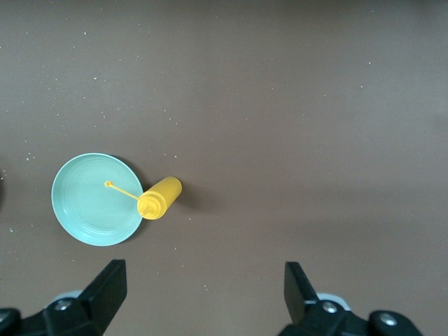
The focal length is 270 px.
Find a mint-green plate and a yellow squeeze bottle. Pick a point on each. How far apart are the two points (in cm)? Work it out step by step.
Mint-green plate: at (100, 216), depth ≈ 58.2 cm
Yellow squeeze bottle: at (155, 201), depth ≈ 42.5 cm
Offset in the image plane ≈ 16.8 cm
Depth offset = 58.2 − 42.5 = 15.7 cm
Distance = √(offset in the image plane² + depth offset²) = √(16.8² + 15.7²) = 23.0 cm
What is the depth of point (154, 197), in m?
0.43
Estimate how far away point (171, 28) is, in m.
0.53
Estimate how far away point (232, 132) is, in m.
0.55
